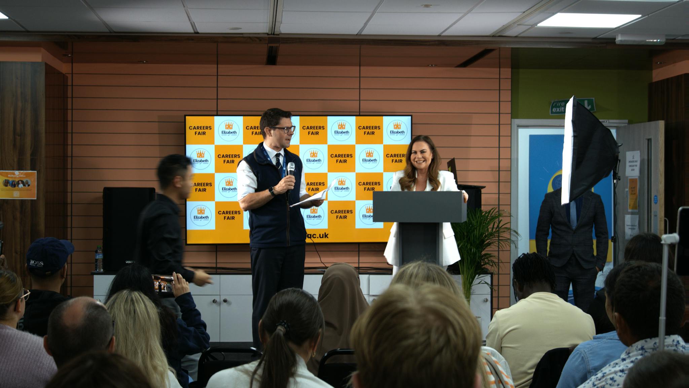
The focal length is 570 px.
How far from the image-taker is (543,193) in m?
6.32

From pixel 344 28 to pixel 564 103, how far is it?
9.13 feet

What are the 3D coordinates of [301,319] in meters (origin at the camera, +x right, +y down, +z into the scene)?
(-0.13, 0.39, 1.76)

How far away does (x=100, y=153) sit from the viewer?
580cm

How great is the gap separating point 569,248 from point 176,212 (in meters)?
3.71

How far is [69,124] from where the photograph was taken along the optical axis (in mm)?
5754

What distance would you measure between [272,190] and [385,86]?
8.97 ft

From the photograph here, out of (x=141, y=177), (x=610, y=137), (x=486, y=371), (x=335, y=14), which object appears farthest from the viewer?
(x=141, y=177)

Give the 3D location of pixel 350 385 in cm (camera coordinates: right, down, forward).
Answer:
(2, 67, 201)

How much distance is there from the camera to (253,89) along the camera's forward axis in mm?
5918

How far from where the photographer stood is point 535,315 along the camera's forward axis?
236cm

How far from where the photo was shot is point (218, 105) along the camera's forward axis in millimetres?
5875

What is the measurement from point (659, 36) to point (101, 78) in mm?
5368

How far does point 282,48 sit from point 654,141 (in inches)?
154

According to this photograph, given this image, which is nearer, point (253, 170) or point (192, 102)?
point (253, 170)

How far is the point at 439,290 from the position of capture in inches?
28.6

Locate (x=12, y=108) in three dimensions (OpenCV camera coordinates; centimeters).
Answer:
(-300, -77, 518)

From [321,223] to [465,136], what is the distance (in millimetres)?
1791

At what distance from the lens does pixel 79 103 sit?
227 inches

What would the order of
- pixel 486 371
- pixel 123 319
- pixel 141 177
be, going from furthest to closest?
pixel 141 177
pixel 123 319
pixel 486 371

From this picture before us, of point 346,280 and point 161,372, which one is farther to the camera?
point 346,280

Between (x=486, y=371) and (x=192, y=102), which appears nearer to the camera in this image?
(x=486, y=371)

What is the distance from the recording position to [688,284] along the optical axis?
593 cm
